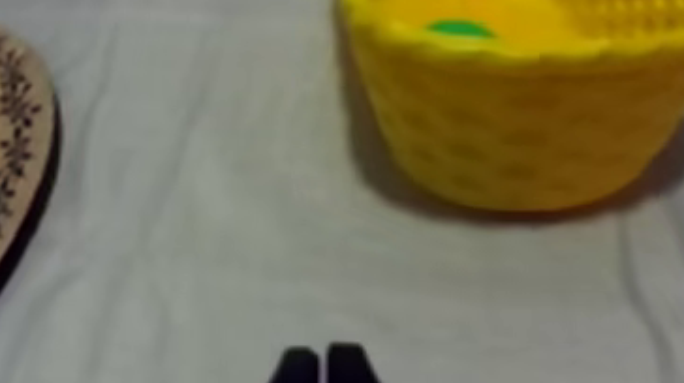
Can you tell me whether the spot at (671, 4) or the spot at (70, 359) is closer to the camera? Tell me briefly.
The closer one is the spot at (70, 359).
Estimate depth: the spot at (115, 269). In millimetres, please. Tell me briefly.
I'd estimate 307 millimeters.
The spot at (513, 374) to the spot at (671, 4), how far in millimetres? Tell me briefly.
My estimate is 200 millimeters.
Is distance camera to the spot at (382, 47) smaller than 200 millimeters?
no
What's the range from the camera to the spot at (478, 361) in millimetres? Tell me briefly.
Its depth is about 274 millimeters.
Checking: how far is the spot at (513, 374) from my camera right now in millimetres? Tell me briefly.
Close to 269 millimeters.
